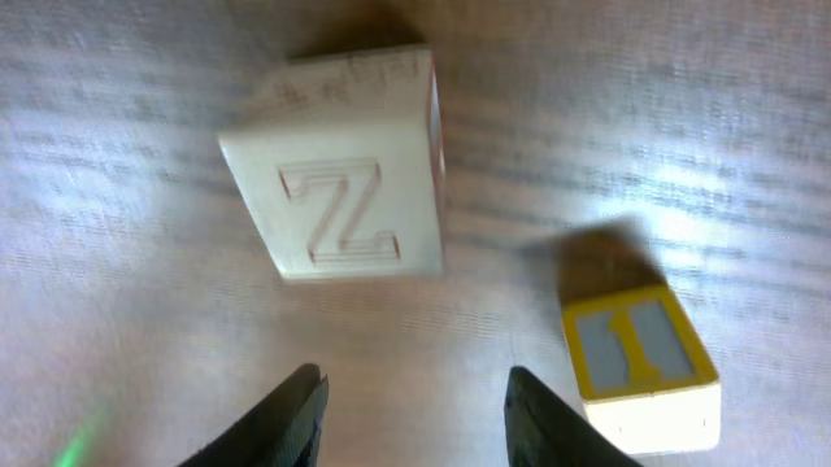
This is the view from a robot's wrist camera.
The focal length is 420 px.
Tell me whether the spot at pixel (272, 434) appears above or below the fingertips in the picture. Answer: below
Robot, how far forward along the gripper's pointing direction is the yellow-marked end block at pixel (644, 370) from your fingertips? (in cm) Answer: 0.5 cm
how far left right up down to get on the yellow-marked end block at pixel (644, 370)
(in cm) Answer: right: 5.5 cm, then up: 0.0 cm
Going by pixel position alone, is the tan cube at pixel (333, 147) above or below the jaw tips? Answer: above
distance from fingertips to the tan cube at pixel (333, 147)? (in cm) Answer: 6.0 cm
